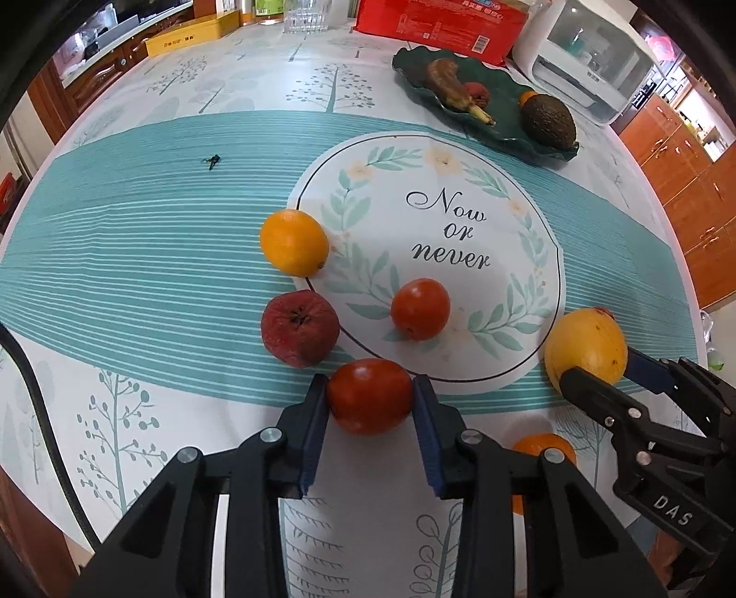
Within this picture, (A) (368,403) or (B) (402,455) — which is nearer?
(A) (368,403)

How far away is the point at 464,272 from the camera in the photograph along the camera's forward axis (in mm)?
161

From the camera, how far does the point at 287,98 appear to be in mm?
198

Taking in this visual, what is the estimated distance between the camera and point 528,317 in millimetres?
159

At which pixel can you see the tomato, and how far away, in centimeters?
(369, 397), 10.1 centimeters

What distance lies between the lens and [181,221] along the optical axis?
14.4 centimetres

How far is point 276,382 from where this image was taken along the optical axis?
12.6cm

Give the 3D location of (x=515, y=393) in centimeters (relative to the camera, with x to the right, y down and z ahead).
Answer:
(8.6, 4.7, 14.1)

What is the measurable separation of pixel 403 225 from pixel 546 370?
0.419ft

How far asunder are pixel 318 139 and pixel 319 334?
156 millimetres

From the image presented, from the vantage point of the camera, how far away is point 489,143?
21.7 cm

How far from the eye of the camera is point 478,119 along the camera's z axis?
0.631ft

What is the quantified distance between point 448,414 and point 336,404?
0.136 ft

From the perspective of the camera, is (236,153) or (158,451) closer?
(158,451)

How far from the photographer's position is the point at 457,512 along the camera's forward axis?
0.379 ft

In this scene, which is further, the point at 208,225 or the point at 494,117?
the point at 494,117

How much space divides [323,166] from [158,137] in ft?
0.561

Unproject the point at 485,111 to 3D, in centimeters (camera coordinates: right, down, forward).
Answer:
(13.0, -21.8, 22.9)
